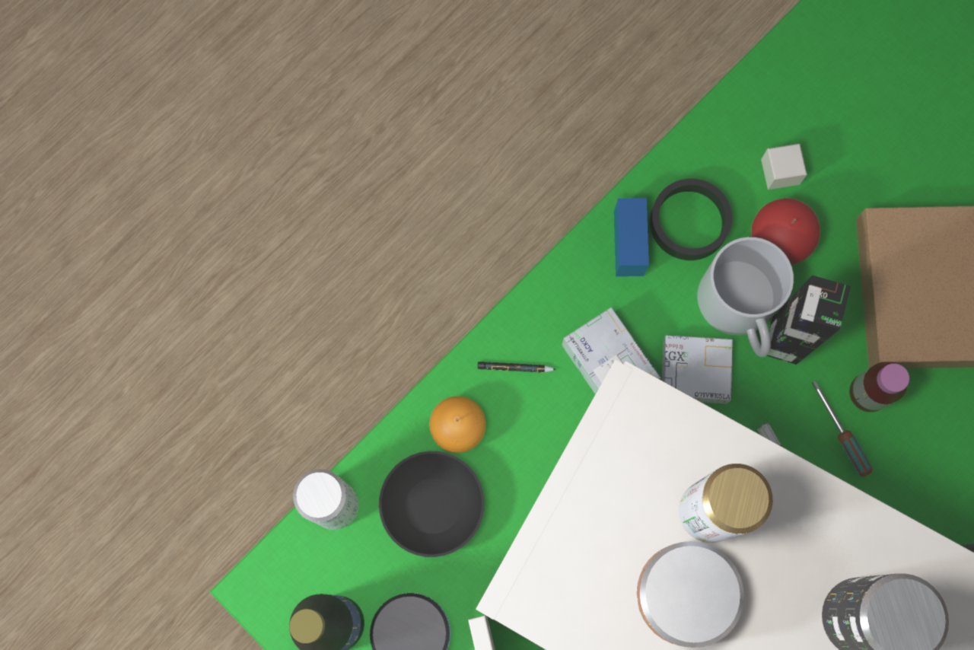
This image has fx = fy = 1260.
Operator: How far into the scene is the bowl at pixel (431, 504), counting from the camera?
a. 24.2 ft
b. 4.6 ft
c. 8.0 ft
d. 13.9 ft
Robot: b
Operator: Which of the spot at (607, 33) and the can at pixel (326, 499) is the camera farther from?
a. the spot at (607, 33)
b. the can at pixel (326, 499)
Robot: a
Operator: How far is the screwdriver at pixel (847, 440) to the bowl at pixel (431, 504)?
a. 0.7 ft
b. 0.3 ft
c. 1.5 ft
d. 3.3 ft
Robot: c
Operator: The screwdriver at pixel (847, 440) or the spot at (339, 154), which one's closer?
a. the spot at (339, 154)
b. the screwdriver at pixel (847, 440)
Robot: b
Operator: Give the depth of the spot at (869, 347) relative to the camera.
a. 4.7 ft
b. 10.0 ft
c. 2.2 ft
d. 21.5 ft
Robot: a
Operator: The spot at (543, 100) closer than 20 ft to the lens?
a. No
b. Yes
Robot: b
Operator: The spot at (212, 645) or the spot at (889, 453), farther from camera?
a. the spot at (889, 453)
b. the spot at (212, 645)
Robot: b
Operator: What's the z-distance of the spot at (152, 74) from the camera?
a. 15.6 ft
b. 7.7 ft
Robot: b
